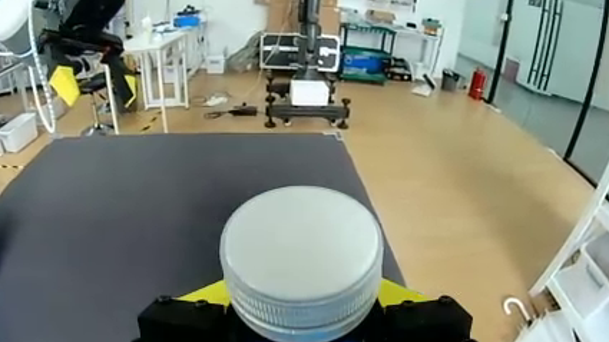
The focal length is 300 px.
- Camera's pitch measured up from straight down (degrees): 57°
